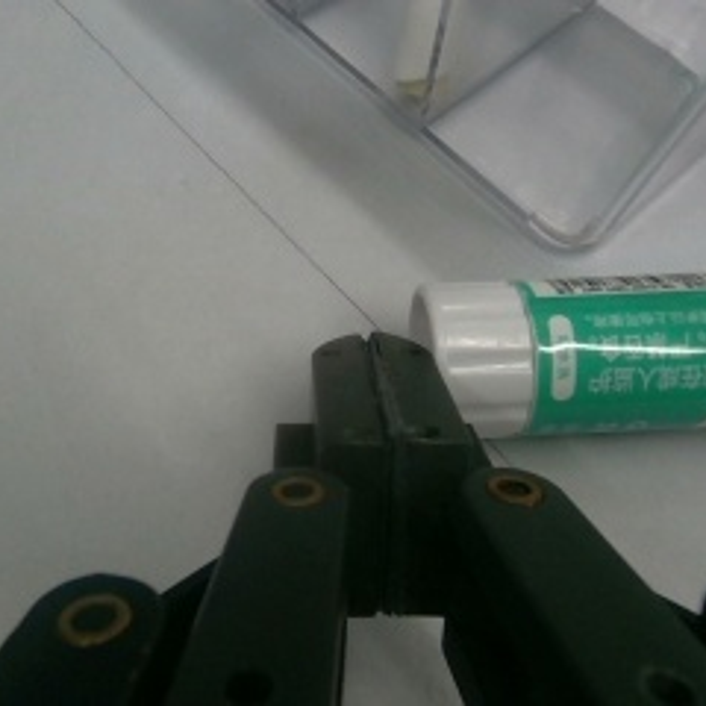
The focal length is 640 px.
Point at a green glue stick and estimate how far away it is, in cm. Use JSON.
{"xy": [698, 354], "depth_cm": 9.1}
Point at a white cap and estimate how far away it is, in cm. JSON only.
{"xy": [472, 354], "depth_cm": 9.2}
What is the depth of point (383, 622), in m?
0.097
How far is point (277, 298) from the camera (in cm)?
12.1
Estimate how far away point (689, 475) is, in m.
0.108
